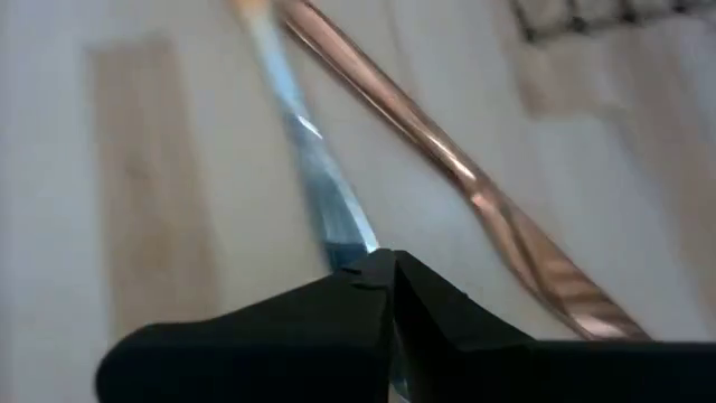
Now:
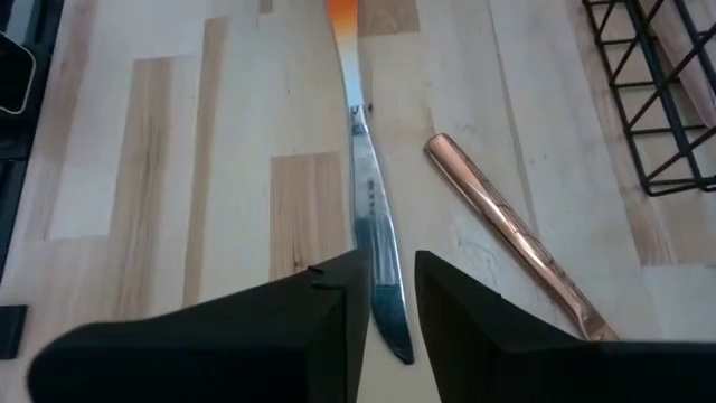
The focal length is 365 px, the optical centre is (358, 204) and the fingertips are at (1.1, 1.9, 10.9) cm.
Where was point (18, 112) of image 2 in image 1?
out of view
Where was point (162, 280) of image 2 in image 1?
out of view
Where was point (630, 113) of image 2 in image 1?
out of view
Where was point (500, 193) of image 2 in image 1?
[371, 57]
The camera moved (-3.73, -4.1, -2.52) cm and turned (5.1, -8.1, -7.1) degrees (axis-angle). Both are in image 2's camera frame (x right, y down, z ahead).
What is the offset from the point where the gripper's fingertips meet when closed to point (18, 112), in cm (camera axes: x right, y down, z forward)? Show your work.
Match in image 1: out of view, so can't triangulate
Depth by eye ≈ 20.0 cm
Right of the camera ≈ -18.9 cm
Down from the camera ≈ -5.1 cm
Offset = (right, down, depth) − fingertips = (-18.9, -5.1, 20.0) − (1.1, 1.9, 10.9) = (-20.0, -7.0, 9.1) cm
Between the fingers? no
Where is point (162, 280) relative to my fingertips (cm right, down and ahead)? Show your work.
Match in image 1: out of view, so can't triangulate
Depth by eye ≈ 18.2 cm
Right of the camera = (x − centre x) × depth / focal length = (162 − 358) × 18.2 / 365 = -9.8 cm
Down from the camera = (y − centre y) × depth / focal length = (280 − 204) × 18.2 / 365 = 3.8 cm
Offset = (right, down, depth) − fingertips = (-9.8, 3.8, 18.2) − (1.1, 1.9, 10.9) = (-10.9, 1.9, 7.3) cm
Between the fingers? no
